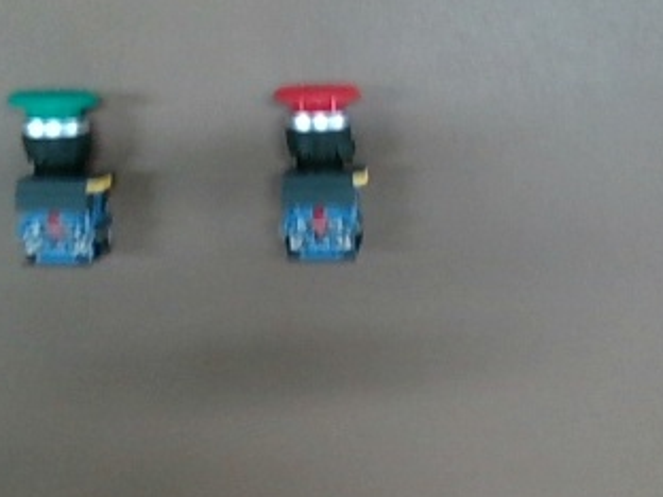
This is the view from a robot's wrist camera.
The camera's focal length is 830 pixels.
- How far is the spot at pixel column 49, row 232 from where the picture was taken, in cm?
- In this image, the depth of the spot at pixel column 49, row 232 is roughly 39.1 centimetres.
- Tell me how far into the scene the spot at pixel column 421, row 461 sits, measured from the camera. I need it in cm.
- The distance from the camera to the spot at pixel column 421, row 461 is 42.4 centimetres.
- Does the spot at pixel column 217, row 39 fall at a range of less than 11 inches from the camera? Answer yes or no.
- No.
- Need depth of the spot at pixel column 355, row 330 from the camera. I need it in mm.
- The distance from the camera to the spot at pixel column 355, row 330 is 415 millimetres.
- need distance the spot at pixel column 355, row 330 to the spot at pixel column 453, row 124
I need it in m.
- The distance from the spot at pixel column 355, row 330 to the spot at pixel column 453, row 124 is 0.113 metres.
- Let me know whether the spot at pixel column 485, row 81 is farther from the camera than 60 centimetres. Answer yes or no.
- No.
